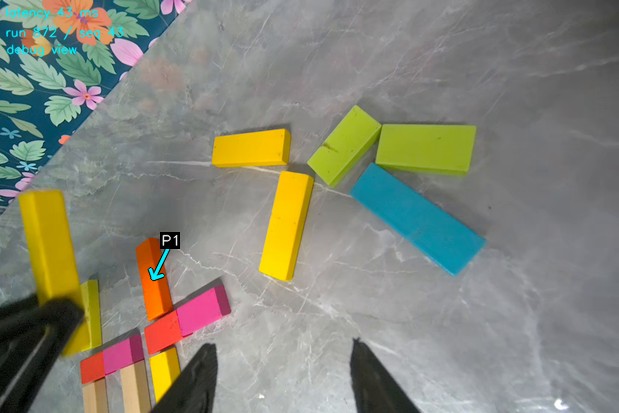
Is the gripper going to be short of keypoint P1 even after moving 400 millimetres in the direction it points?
No.

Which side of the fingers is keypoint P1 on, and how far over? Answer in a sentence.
The lateral shift required before the jaws line up with keypoint P1 is 150 millimetres left.

